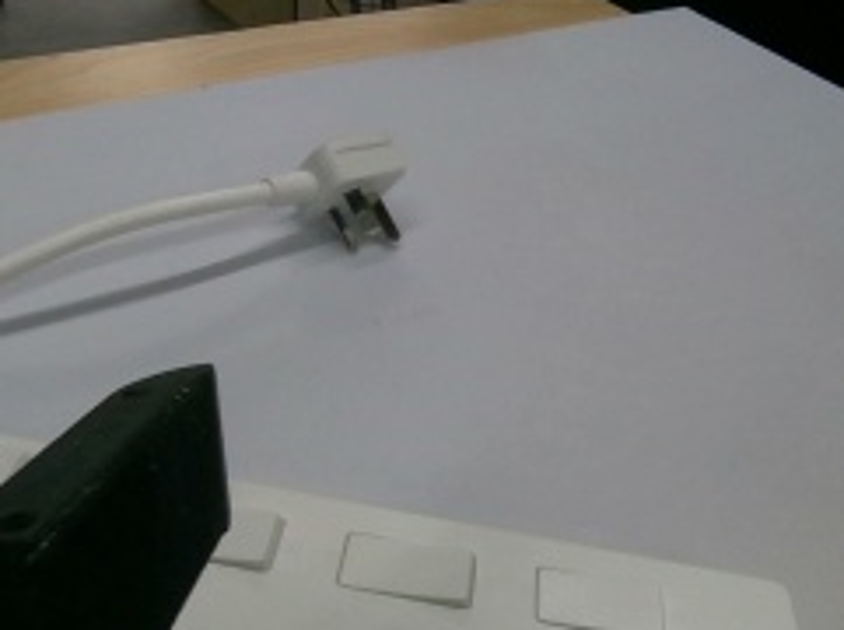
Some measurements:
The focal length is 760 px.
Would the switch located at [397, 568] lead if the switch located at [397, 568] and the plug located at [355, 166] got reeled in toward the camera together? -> yes
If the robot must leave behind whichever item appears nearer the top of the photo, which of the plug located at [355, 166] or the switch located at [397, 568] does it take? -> the switch
